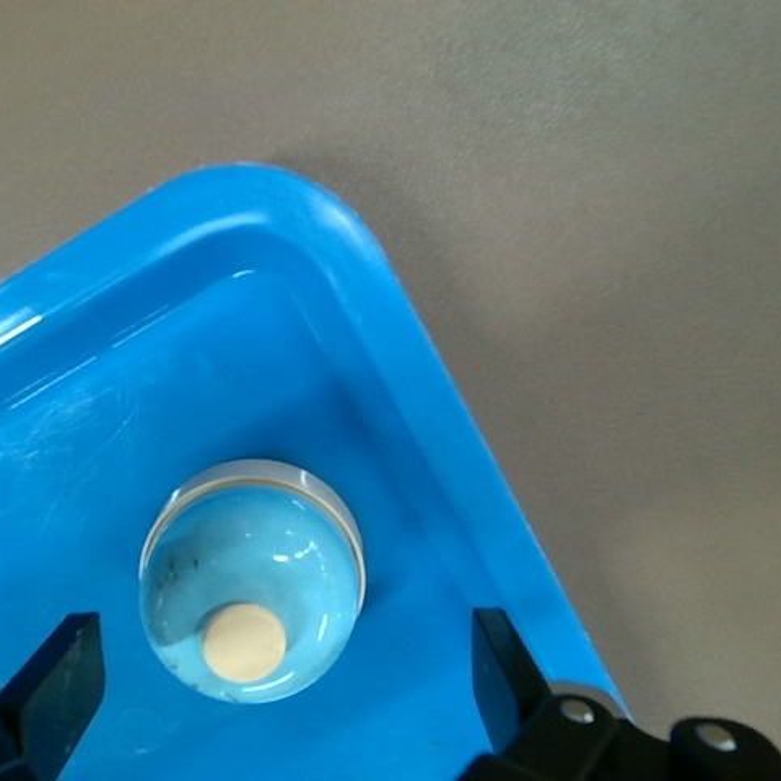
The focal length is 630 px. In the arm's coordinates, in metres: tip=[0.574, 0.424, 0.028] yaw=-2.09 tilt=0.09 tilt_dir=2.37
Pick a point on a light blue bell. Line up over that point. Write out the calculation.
Light blue bell: pixel (254, 601)
Where the gripper would land: (286, 622)
Error right in the picture ≈ -0.006 m
Error up in the picture ≈ 0.013 m
Picture right, in the arm's axes = (cos(yaw), sin(yaw)) = (cos(-2.09), sin(-2.09)) = (-0.496, -0.868)
Picture up, in the arm's axes = (-sin(yaw), cos(yaw)) = (0.868, -0.496)
Move = error right * picture right + error up * picture up = -0.006 * (-0.496, -0.868) + 0.013 * (0.868, -0.496) = (0.014, -0.001) m
Target = tip + move = (0.574, 0.424) + (0.014, -0.001) = (0.588, 0.423) m
Length of the move = sqrt(0.014^2 + (-0.001)^2) = 0.014 m
Lined up before the move (within 0.02 m)? 0.014 < 0.02, so yes
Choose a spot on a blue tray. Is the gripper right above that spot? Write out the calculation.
Blue tray: pixel (340, 262)
Where the gripper would land: (286, 622)
Error right in the picture ≈ 0.015 m
Error up in the picture ≈ 0.091 m
Picture right, in the arm's axes = (cos(yaw), sin(yaw)) = (cos(-2.09), sin(-2.09)) = (-0.496, -0.868)
Picture up, in the arm's axes = (-sin(yaw), cos(yaw)) = (0.868, -0.496)
Move = error right * picture right + error up * picture up = 0.015 * (-0.496, -0.868) + 0.091 * (0.868, -0.496) = (0.072, -0.058) m
Target = tip + move = (0.574, 0.424) + (0.072, -0.058) = (0.646, 0.366) m
Length of the move = sqrt(0.072^2 + (-0.058)^2) = 0.092 m
Lined up (within 0.02 m)? 0.092 >= 0.02, so no
